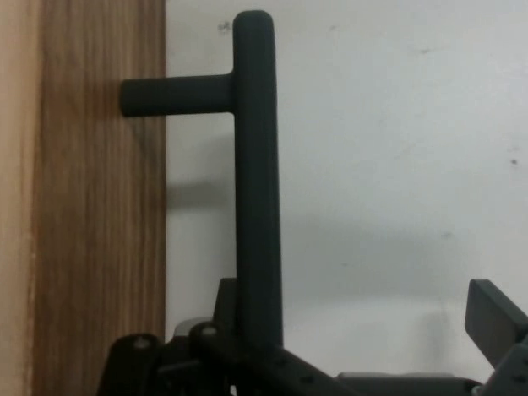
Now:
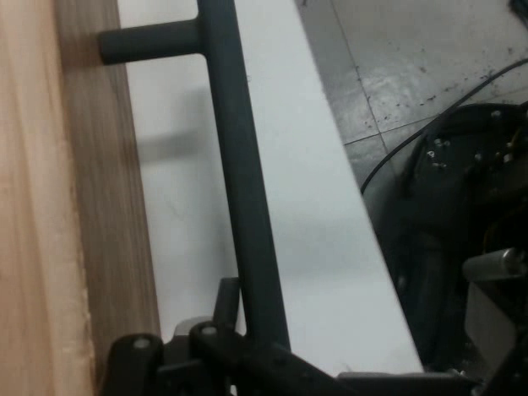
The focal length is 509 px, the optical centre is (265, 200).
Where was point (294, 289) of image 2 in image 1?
out of view
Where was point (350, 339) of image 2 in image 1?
out of view
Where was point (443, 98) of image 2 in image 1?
out of view
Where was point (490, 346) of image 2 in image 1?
out of view
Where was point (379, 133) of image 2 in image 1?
out of view
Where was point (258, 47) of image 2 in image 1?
out of view
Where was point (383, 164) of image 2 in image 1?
out of view
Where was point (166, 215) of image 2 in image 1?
out of view
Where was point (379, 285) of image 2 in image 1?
out of view
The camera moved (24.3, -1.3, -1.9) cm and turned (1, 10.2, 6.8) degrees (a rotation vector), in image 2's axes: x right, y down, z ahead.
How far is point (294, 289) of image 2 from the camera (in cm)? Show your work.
Match in image 1: out of view, so can't triangulate
Estimated depth ≈ 26.1 cm
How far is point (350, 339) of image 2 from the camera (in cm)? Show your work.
Match in image 1: out of view, so can't triangulate
Estimated depth ≈ 25.8 cm
